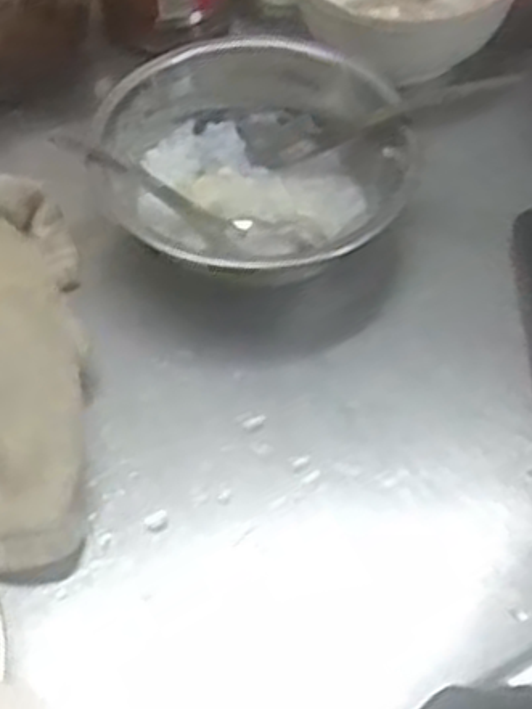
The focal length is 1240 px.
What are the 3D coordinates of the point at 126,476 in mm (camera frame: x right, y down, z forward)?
(-58, 50, 519)

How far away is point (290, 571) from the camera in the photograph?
19.53 inches

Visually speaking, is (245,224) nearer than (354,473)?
No

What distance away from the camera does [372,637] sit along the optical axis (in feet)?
1.585

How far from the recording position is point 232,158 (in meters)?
0.610

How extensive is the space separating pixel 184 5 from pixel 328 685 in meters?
0.367

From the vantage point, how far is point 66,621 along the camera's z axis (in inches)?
18.66

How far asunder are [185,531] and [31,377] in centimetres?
8.7

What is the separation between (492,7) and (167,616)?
358 mm

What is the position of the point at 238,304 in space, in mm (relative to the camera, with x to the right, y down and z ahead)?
(-13, -24, 582)

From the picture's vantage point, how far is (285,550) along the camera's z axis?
1.642 ft

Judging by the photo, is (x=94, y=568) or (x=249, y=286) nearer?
(x=94, y=568)

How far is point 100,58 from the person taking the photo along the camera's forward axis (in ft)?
2.294

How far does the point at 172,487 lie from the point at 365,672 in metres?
0.106

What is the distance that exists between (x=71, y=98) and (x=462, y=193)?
8.76 inches

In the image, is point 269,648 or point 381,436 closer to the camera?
point 269,648

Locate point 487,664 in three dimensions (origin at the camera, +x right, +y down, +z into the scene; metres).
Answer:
(0.081, 0.113, 0.479)

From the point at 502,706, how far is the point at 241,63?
0.331 metres

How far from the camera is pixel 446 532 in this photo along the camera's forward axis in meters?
0.504

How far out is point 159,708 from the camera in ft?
1.493

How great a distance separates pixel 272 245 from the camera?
59.5cm

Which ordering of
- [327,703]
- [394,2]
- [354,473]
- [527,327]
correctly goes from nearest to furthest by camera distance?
1. [327,703]
2. [354,473]
3. [527,327]
4. [394,2]

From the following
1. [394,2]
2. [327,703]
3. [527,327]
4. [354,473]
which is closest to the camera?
[327,703]
